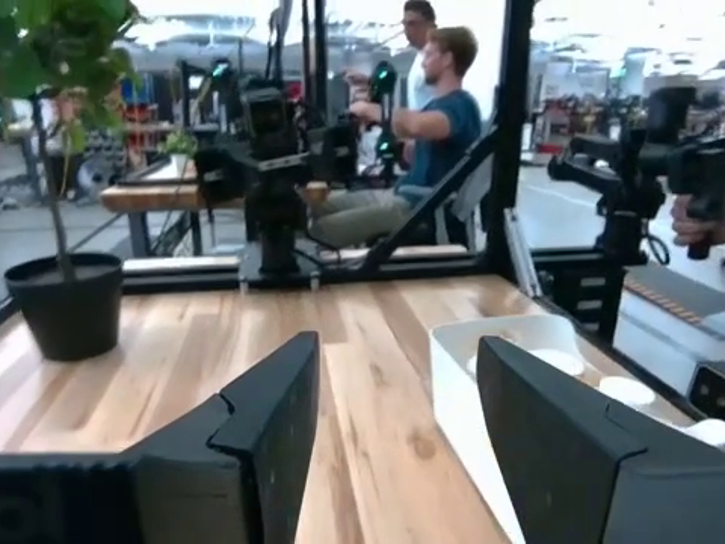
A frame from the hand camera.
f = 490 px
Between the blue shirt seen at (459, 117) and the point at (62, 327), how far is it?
71.2 inches.

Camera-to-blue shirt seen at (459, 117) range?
79.7 inches.

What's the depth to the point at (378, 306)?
27.6 inches.

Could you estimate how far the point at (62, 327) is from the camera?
20.5 inches.

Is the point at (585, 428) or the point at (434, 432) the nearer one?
The point at (585, 428).

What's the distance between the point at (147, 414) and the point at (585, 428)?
18.1 inches.

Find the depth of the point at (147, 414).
17.6 inches.

